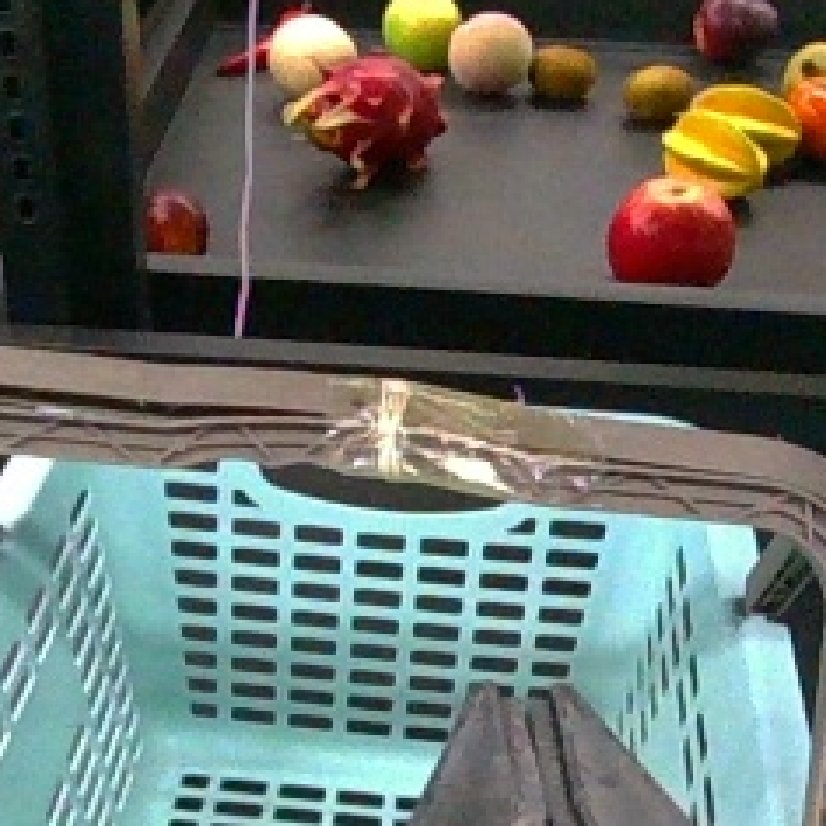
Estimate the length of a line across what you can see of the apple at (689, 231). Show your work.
Real size: about 9.6 cm
Edge pixels: (611, 227), (737, 234)
Size in pixels = sqrt((737 - 611)^2 + (234 - 227)^2) = 126 px
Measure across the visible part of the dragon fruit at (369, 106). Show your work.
Real size: about 11.2 cm
Edge pixels: (334, 73), (425, 160)
Size in pixels = sqrt((425 - 334)^2 + (160 - 73)^2) = 126 px
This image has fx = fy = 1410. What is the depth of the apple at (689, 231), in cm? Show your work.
Depth = focal length * real size / size in pixels = 1410 * 9.6 / 126 = 107.4 cm
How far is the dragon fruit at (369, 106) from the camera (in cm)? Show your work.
Depth = focal length * real size / size in pixels = 1410 * 11.2 / 126 = 125.3 cm
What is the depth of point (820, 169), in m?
1.34
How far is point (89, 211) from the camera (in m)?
0.88
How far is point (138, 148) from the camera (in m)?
0.90
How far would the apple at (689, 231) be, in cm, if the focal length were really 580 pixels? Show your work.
Depth = focal length * real size / size in pixels = 580 * 9.6 / 126 = 44.2 cm
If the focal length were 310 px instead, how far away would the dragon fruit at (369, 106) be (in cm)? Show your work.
Depth = focal length * real size / size in pixels = 310 * 11.2 / 126 = 27.6 cm
